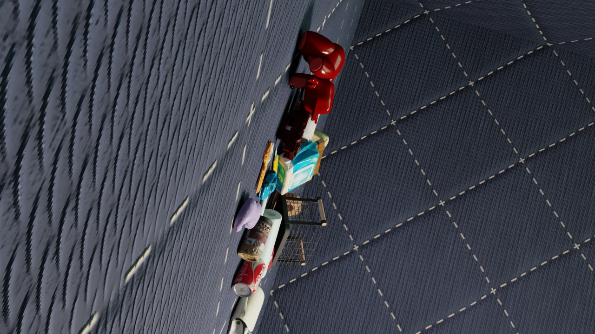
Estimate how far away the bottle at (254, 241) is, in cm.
105.1
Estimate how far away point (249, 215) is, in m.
0.880
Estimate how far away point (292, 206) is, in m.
1.446
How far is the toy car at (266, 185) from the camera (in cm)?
108.7
